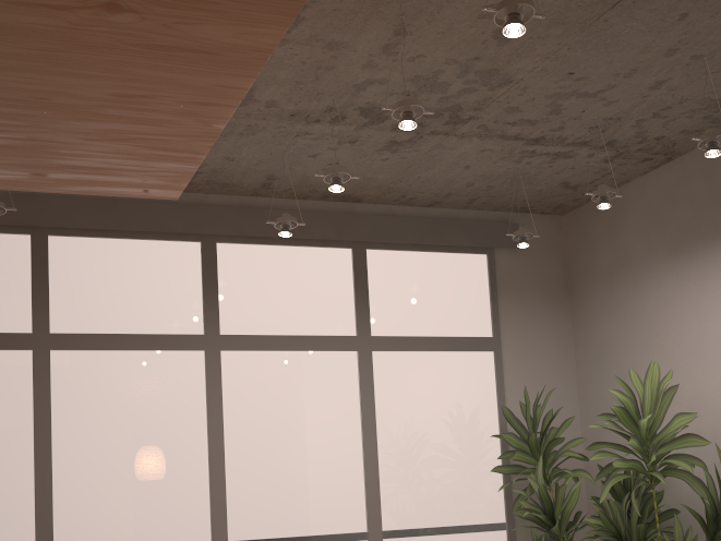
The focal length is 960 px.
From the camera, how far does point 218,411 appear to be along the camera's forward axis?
19.2ft

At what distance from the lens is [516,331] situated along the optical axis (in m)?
6.79

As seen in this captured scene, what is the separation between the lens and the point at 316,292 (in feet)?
20.6

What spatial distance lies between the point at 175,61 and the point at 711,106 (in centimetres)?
357

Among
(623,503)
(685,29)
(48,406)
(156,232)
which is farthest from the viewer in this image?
(156,232)

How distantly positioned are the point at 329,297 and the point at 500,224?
140 centimetres

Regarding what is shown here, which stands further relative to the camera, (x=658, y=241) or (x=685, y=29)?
(x=658, y=241)

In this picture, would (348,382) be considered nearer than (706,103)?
No

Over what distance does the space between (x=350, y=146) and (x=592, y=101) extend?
4.33ft

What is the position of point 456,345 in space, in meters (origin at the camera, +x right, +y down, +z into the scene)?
(0.65, 0.51, 6.57)

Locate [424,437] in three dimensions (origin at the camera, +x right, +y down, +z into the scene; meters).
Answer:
(0.43, 1.11, 6.33)

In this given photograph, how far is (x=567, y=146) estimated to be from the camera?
572cm

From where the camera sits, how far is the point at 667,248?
19.9 feet

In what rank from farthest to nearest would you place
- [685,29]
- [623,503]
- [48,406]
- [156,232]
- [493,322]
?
1. [493,322]
2. [156,232]
3. [48,406]
4. [623,503]
5. [685,29]

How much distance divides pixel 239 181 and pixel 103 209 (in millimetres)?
840

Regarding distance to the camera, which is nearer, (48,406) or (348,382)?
(48,406)

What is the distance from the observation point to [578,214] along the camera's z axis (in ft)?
22.9

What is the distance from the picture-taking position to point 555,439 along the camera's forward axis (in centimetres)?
588

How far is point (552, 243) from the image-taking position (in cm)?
707

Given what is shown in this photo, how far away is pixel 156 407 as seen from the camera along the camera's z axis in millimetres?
5722

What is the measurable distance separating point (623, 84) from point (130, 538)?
12.0ft

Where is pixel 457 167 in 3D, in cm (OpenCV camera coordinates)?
(59, -62, 596)

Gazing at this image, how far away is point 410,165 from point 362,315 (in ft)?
3.55
